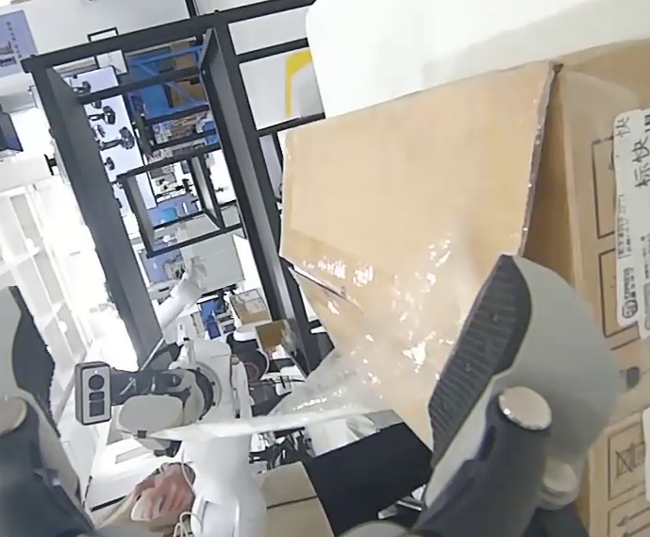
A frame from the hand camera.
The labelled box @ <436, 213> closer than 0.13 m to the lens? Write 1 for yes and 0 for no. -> 0
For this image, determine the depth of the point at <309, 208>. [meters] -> I'd estimate 0.375 m.
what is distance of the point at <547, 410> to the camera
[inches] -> Depth: 3.2 in.
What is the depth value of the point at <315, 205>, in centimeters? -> Depth: 36.2 cm.
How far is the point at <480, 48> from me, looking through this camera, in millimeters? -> It's roughly 390 mm from the lens.
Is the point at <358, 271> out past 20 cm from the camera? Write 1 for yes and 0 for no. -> 1
